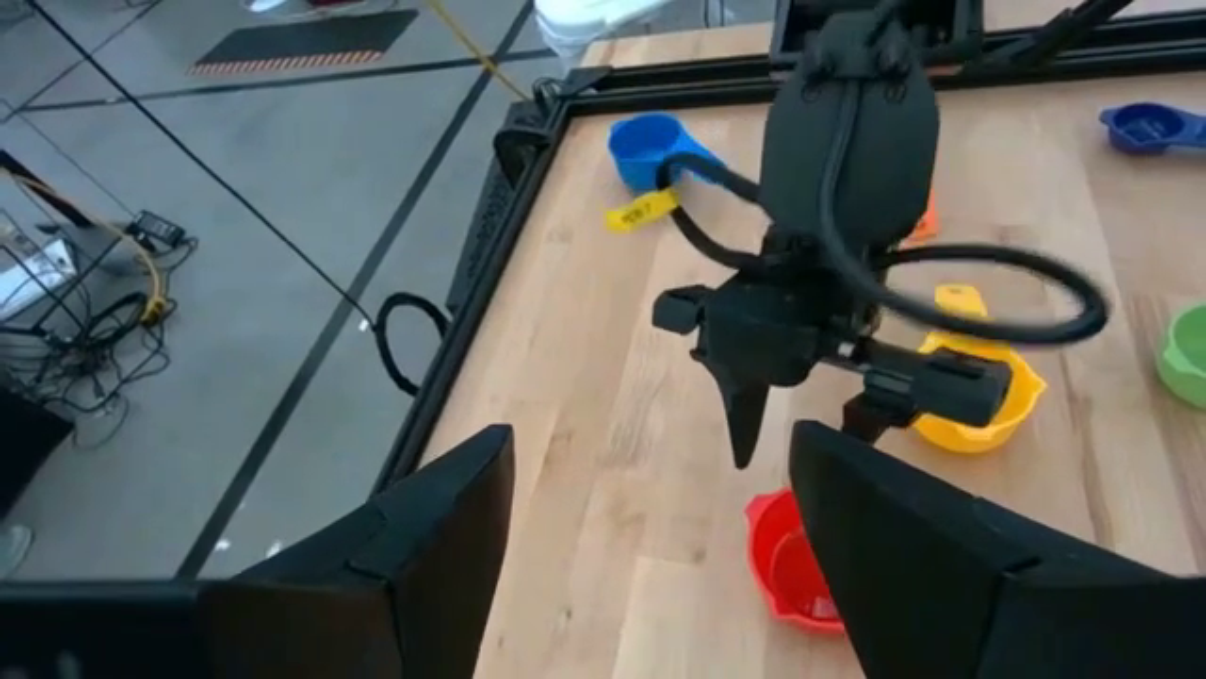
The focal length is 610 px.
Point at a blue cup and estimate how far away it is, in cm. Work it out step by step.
Pixel: (651, 138)
Edge pixels: (617, 165), (686, 130)
Apparent size = √((686 − 617)² + (165 − 130)²) = 77 px
Real size ≈ 8.2 cm
Depth = focal length × real size ÷ apparent size = 610 × 8.2 ÷ 77 = 65.0 cm
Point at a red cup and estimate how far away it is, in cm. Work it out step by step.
Pixel: (784, 566)
Edge pixels: (758, 496), (810, 631)
Apparent size = √((810 − 758)² + (631 − 496)²) = 145 px
Real size ≈ 8.3 cm
Depth = focal length × real size ÷ apparent size = 610 × 8.3 ÷ 145 = 34.9 cm
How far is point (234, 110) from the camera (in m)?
3.259
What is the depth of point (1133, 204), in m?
0.506
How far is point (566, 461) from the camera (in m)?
0.497
